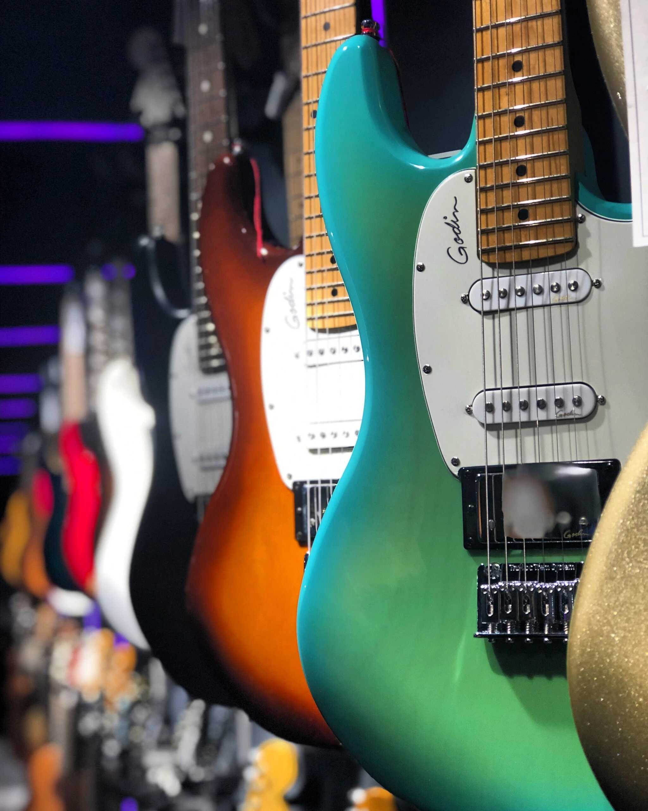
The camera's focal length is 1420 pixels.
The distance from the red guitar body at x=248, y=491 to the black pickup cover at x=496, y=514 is 26 cm.
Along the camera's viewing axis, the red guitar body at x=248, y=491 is 100 cm out.
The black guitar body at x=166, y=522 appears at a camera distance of 120 cm.
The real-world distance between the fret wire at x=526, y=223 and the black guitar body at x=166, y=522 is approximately 51 cm.
